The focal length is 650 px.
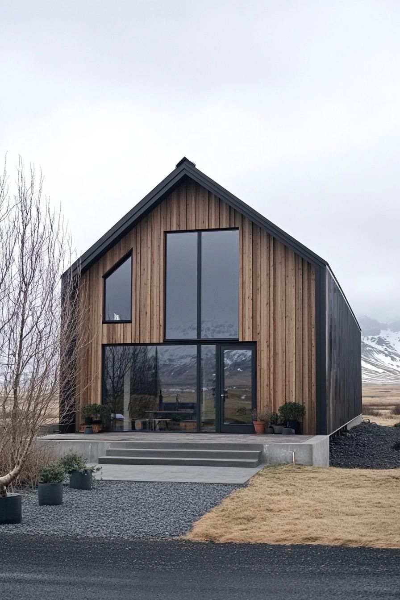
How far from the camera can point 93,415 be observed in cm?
1519

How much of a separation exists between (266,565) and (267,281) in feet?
32.1

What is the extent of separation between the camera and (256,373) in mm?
14695

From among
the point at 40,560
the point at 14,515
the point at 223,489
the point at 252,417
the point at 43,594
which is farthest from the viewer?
the point at 252,417

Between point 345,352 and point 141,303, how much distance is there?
7727 mm

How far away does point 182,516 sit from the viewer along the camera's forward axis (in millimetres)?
7652

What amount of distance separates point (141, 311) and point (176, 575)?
34.7 ft

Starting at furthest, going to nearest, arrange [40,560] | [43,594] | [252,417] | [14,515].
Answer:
[252,417], [14,515], [40,560], [43,594]

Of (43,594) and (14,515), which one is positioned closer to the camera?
(43,594)

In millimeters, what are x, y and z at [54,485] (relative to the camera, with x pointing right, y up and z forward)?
(-1876, -2394, 8414)

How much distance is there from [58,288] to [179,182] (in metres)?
6.54

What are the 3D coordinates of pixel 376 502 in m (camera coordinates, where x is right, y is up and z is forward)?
(2.25, -2.58, 8.31)

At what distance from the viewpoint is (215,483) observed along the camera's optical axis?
32.5 feet

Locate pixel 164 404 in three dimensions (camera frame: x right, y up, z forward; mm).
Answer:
(-829, -2414, 15031)

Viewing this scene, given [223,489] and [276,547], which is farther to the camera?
[223,489]

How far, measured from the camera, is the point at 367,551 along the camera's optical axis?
235 inches

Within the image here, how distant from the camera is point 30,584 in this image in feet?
16.4

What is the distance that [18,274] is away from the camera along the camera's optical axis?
29.3ft

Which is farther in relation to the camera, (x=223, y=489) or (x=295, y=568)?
(x=223, y=489)

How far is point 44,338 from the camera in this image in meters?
8.16

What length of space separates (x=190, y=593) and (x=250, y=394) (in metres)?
10.0

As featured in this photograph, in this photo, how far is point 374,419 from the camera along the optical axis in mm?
34531

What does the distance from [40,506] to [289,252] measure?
8.52m
